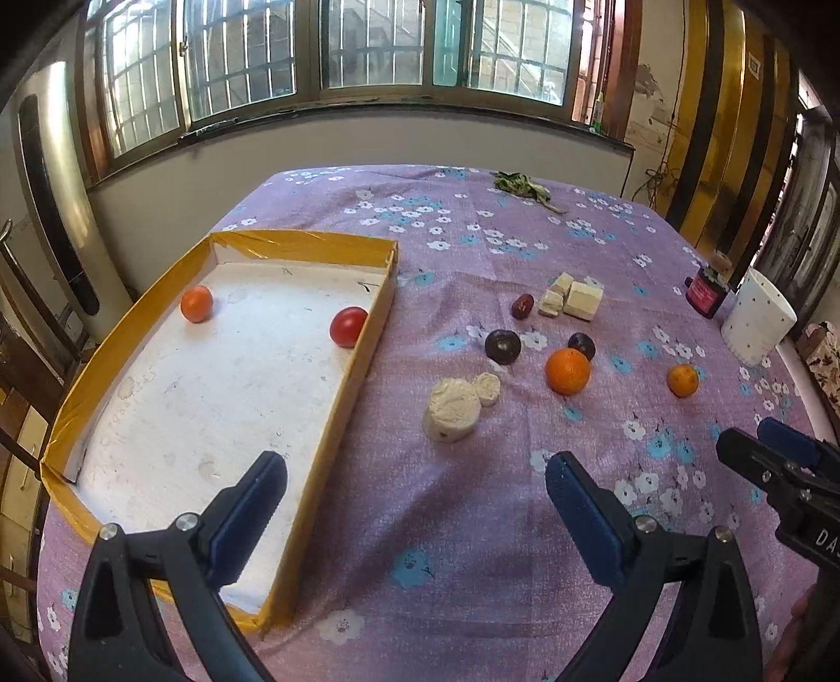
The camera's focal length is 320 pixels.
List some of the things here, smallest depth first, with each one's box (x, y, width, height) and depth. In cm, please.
- white cylindrical food piece: [423, 378, 58, 65], 18.7 cm
- orange fruit: [545, 348, 46, 48], 21.1 cm
- orange fruit: [667, 364, 32, 34], 21.3 cm
- white cylindrical food piece: [472, 372, 29, 35], 21.6 cm
- dark purple round fruit: [485, 329, 36, 36], 23.3 cm
- red tomato: [330, 306, 38, 42], 23.5 cm
- dark purple round fruit: [567, 333, 29, 28], 23.7 cm
- orange fruit: [180, 285, 33, 38], 24.4 cm
- white tofu block: [563, 282, 40, 39], 26.6 cm
- red date: [511, 294, 23, 26], 26.6 cm
- white tofu block: [538, 290, 26, 27], 26.8 cm
- white tofu block: [549, 272, 25, 28], 28.2 cm

